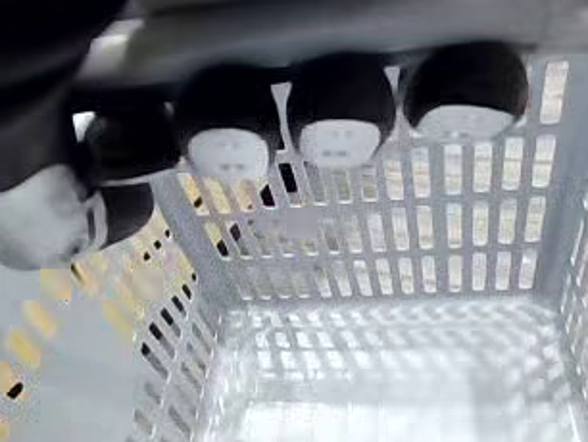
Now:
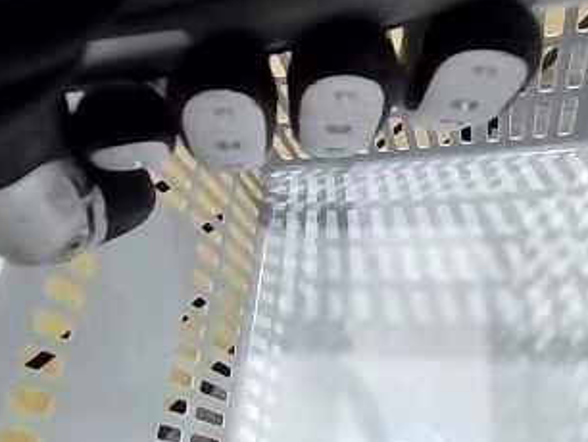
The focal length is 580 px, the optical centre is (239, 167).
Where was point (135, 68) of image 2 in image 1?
on the gripper
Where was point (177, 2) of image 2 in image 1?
on the gripper
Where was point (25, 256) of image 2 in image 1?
on the gripper
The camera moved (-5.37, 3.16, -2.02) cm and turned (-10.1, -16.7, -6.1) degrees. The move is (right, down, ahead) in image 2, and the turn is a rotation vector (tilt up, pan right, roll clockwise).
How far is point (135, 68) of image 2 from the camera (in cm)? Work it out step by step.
Match in image 1: it moves with the camera, so can't triangulate
Estimated depth ≈ 9.3 cm
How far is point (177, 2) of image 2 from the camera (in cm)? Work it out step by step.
Match in image 1: it moves with the camera, so can't triangulate
Estimated depth ≈ 8.1 cm
